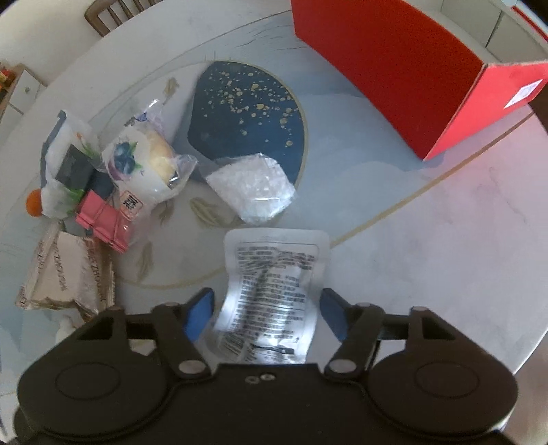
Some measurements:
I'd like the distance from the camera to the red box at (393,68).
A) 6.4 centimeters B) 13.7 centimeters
B) 13.7 centimeters

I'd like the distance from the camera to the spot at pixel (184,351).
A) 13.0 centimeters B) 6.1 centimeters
B) 6.1 centimeters

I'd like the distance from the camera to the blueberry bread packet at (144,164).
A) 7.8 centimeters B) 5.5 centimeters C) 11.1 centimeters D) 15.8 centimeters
D) 15.8 centimeters

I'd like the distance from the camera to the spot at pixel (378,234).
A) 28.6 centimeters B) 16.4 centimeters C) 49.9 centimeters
B) 16.4 centimeters

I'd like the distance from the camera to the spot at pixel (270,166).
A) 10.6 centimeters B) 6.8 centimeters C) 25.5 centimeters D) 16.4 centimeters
D) 16.4 centimeters

